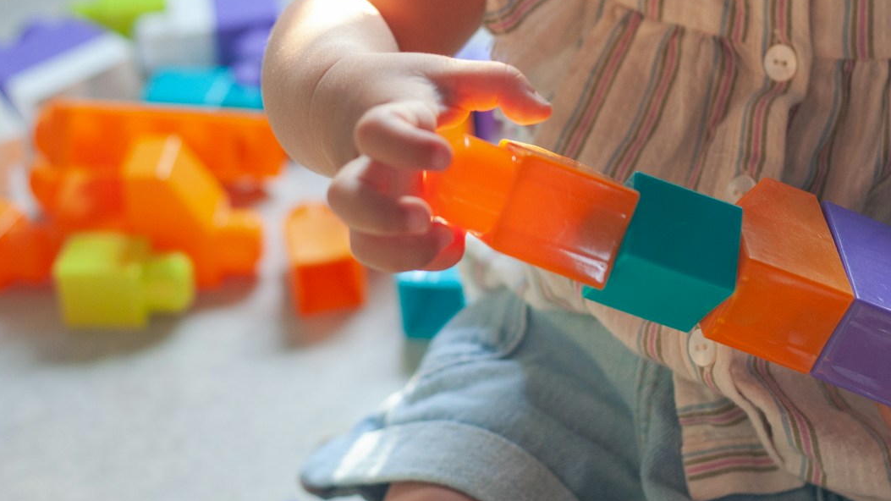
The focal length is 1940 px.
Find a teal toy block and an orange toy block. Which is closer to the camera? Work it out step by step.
Teal toy block: pixel (673, 255), depth ~ 52.6 cm
Orange toy block: pixel (132, 121), depth ~ 90.0 cm
Comparison: 52.6 < 90.0
Closer: teal toy block
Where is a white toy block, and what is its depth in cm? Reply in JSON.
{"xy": [180, 24], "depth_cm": 99.2}
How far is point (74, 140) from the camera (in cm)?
90.0
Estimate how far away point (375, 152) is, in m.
0.516
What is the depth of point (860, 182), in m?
0.642
